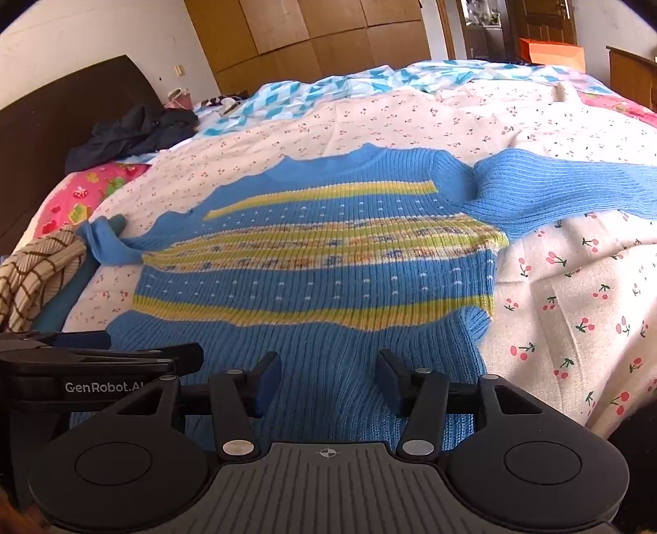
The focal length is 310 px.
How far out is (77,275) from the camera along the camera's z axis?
351 millimetres

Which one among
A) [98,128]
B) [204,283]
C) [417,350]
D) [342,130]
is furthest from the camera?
[98,128]

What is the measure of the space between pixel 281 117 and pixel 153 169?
1.253ft

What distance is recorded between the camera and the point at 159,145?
783 mm

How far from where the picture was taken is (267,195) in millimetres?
344

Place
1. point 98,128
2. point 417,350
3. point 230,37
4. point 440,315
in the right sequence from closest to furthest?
point 417,350 < point 440,315 < point 98,128 < point 230,37

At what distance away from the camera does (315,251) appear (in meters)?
0.247

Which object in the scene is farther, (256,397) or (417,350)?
(417,350)

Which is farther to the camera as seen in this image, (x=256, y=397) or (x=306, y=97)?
(x=306, y=97)

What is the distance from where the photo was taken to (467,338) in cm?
13.1

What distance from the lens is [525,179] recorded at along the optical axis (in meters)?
0.217

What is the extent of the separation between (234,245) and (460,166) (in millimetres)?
248

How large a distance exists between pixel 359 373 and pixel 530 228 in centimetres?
16.8

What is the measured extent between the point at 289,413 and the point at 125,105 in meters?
1.543

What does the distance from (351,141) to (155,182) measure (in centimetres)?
45.5

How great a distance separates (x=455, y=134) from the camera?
365 mm

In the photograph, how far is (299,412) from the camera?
14.7cm

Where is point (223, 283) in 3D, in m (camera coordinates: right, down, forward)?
(-0.092, 0.000, 0.255)

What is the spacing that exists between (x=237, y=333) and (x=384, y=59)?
7.694ft

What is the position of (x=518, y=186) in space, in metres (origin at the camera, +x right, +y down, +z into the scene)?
(0.161, -0.083, 0.216)

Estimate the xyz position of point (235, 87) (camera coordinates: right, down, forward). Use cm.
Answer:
(-75.9, -157.4, 201.7)

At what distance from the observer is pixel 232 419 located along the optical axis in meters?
0.066

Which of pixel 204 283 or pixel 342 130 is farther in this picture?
pixel 342 130
